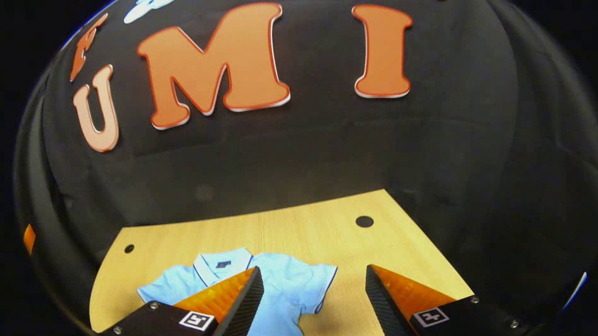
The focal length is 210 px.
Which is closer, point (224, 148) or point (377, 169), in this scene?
point (224, 148)

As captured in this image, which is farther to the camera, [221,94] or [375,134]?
[375,134]

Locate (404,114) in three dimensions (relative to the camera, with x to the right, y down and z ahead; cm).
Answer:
(28.7, -17.4, 48.6)

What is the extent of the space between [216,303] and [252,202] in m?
0.537

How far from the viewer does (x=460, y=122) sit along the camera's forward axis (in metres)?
0.459

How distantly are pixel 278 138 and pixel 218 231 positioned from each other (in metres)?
0.370

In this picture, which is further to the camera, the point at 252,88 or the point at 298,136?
the point at 298,136

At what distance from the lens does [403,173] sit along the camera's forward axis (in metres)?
0.605

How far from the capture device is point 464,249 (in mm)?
535

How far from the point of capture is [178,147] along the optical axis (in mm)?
468

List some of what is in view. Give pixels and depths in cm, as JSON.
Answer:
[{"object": "black cloth back wall", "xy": [308, 158], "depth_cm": 53.9}]

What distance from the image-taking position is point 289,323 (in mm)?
274

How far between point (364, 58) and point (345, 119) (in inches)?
7.19

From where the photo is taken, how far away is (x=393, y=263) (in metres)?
0.380

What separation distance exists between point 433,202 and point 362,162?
1.112 feet

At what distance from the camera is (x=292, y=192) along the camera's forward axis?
1.968ft

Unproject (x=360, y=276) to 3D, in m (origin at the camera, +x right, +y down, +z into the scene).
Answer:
(0.132, 0.266, 0.367)

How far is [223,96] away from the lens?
1.359ft
